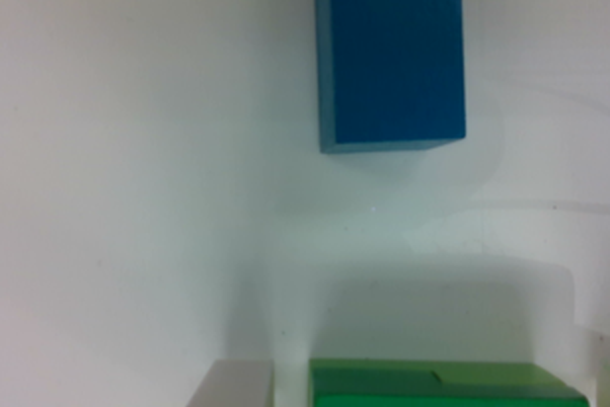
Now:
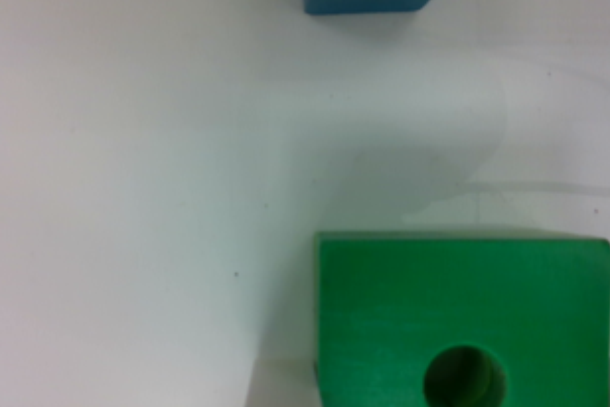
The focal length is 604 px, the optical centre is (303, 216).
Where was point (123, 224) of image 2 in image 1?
[145, 350]
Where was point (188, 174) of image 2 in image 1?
[208, 302]
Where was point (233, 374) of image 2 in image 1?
out of view
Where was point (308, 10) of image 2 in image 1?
[325, 151]
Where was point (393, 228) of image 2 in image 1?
[405, 354]
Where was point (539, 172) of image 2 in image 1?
[546, 302]
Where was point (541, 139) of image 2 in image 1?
[548, 270]
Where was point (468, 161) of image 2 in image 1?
[478, 290]
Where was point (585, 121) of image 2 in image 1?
[590, 254]
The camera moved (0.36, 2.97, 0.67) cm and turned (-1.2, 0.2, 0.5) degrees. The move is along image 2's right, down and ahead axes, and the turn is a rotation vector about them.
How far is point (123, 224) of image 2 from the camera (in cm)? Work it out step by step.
In image 1: (145, 350)
Lens distortion: small
With the camera's turn undone = (145, 350) rotated by (1.2, -0.2, -0.5) degrees = (145, 338)
Disparity in y = 338 - 224 = 114 px
Pixels from centre = 338 - 216 = 122 px
Depth = (focal length * move down - pixels from centre * move ahead) / disparity = (604 * 2.97 - 122 * 0.67) / 114 = (1793.88 - 81.74) / 114 = 1712.14 / 114 = 15.0 cm
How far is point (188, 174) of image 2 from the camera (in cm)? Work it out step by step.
In image 1: (208, 302)
Lens distortion: small
With the camera's turn undone = (208, 302) rotated by (1.2, -0.2, -0.5) degrees = (207, 290)
Disparity in y = 290 - 174 = 116 px
Pixels from centre = 290 - 216 = 74 px
Depth = (focal length * move down - pixels from centre * move ahead) / disparity = (604 * 2.97 - 74 * 0.67) / 116 = (1793.88 - 49.58) / 116 = 1744.3 / 116 = 15.0 cm
